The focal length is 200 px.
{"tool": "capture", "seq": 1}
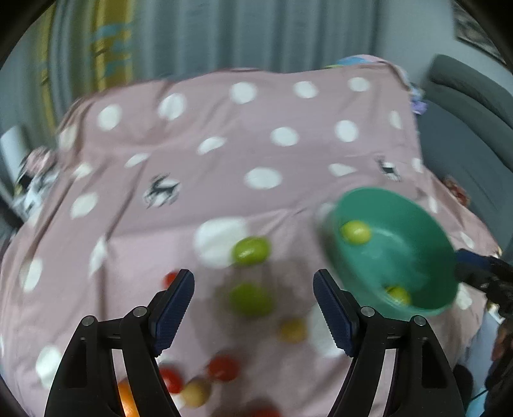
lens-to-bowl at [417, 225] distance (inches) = 9.6
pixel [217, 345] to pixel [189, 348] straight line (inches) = 1.2
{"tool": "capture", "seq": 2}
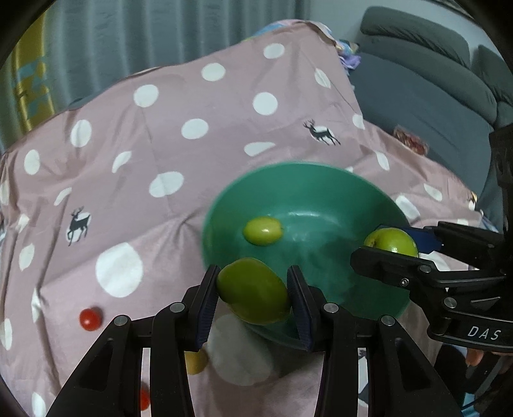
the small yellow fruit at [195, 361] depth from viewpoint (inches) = 5.4
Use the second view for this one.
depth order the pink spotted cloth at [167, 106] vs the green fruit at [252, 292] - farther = pink spotted cloth
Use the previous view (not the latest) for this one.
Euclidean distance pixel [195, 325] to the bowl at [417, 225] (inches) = 13.9
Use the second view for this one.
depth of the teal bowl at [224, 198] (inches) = 7.8
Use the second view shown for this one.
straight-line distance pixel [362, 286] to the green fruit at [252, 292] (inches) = 6.4
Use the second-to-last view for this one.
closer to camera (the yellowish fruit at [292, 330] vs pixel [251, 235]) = yellowish fruit at [292, 330]
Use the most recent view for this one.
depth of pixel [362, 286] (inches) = 7.6
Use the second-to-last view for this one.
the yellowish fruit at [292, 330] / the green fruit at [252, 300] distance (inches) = 2.1
